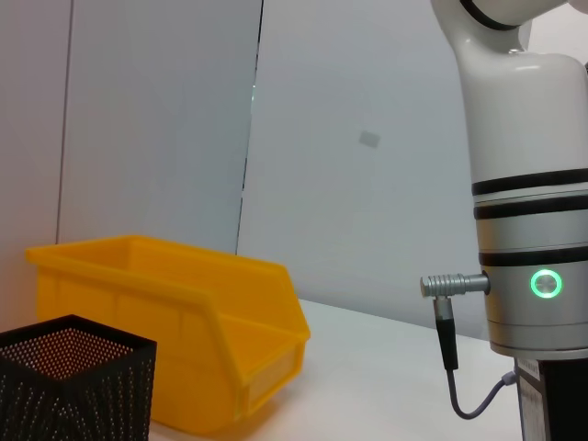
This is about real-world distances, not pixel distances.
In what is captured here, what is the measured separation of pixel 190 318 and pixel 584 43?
66.7 centimetres

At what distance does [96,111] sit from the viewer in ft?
1.917

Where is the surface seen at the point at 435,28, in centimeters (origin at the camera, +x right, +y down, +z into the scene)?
(21.3, -28.1, 81.7)

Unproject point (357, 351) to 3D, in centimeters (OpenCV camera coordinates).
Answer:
(8.5, 15.8, 68.6)

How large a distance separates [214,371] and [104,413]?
0.128 m

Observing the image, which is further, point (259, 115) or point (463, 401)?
point (259, 115)

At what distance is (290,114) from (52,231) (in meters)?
0.453

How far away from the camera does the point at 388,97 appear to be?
33.34 inches

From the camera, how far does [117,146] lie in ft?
2.041

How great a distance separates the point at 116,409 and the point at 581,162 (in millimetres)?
263

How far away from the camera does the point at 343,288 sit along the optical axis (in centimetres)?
89.8

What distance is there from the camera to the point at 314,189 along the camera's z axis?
2.943 ft

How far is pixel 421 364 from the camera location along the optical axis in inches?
26.28

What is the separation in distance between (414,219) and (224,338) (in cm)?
50.8

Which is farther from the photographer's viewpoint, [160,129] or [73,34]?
[160,129]

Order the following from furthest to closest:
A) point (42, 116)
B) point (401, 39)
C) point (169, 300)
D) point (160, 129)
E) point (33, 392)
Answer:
point (401, 39) > point (160, 129) > point (42, 116) > point (169, 300) > point (33, 392)

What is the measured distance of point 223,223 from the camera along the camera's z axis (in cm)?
89.2

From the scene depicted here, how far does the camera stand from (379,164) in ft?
2.824

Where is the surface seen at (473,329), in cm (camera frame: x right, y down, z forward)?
(27.6, 15.9, 83.8)

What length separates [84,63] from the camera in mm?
560

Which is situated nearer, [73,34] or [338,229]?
[73,34]

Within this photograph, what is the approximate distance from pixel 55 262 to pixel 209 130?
1.247ft

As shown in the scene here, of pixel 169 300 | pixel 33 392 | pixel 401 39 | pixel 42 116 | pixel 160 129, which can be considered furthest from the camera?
pixel 401 39
